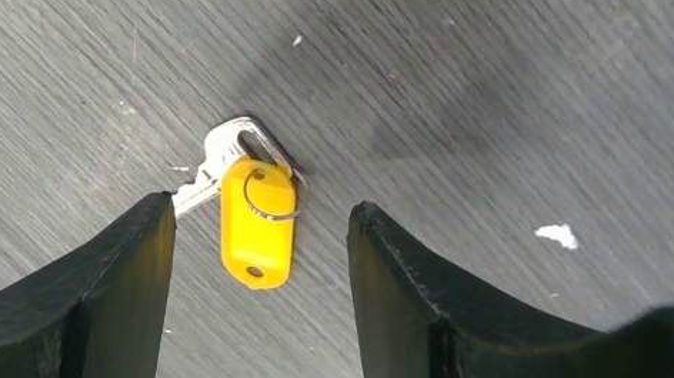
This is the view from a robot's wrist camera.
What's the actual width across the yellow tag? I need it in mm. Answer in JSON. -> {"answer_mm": 20}
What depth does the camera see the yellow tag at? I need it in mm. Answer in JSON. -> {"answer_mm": 169}
